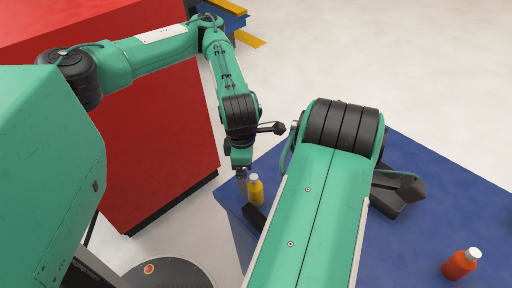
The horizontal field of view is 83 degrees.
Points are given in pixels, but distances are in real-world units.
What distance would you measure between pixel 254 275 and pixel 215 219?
167.9 cm

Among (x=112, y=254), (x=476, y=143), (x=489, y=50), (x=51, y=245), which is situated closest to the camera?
(x=51, y=245)

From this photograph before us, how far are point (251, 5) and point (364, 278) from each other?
397.3 centimetres

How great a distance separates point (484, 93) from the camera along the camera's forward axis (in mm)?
2480

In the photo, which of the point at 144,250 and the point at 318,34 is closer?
the point at 144,250

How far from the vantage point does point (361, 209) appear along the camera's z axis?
22.4cm

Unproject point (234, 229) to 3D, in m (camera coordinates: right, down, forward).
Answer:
(-0.076, 0.301, 1.020)

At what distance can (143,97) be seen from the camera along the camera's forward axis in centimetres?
124.4

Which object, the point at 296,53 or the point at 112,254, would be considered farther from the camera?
the point at 296,53

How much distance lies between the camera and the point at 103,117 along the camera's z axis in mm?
1169

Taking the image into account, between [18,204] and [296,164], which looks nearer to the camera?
[296,164]

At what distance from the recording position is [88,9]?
99.6cm

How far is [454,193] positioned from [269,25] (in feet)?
10.396

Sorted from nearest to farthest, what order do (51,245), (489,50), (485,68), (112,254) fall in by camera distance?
(51,245) < (112,254) < (485,68) < (489,50)

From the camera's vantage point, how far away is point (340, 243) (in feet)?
0.652

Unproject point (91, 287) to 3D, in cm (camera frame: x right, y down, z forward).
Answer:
(-51.1, 44.6, 90.0)

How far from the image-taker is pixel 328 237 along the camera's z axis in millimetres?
197

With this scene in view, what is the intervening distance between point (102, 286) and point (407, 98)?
2.525m

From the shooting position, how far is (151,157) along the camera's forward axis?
1.457 meters

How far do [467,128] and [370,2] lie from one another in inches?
93.89

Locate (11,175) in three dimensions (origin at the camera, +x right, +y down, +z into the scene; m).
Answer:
(-0.336, 0.043, 0.398)

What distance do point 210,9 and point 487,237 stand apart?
3.063 m

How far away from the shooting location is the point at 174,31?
74.8 centimetres
